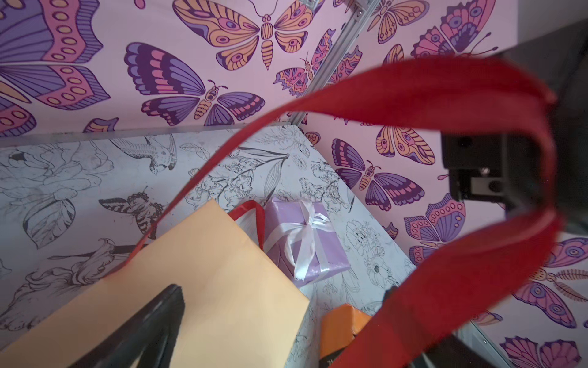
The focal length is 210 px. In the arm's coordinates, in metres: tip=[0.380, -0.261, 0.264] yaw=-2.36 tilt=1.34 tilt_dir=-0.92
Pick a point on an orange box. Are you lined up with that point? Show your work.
Orange box: pixel (346, 320)
Going straight down, the gripper lands at: (215, 350)
Gap right in the image ≈ 0.206 m
Gap up in the image ≈ 0.064 m
Image right, in the arm's axes = (cos(yaw), sin(yaw)) = (cos(-2.36), sin(-2.36)) = (-0.710, -0.704)
Image up, in the arm's axes = (-sin(yaw), cos(yaw)) = (0.704, -0.710)
Move = gap right × image right + gap up × image up = 0.206 × (-0.710, -0.704) + 0.064 × (0.704, -0.710) = (-0.101, -0.190) m
New position = tip + move = (0.380, -0.261) + (-0.101, -0.190) = (0.279, -0.451) m
Length of the move = √((-0.101)² + (-0.190)²) = 0.215 m
Lined up (within 0.02 m)? 0.215 ≥ 0.02, so no
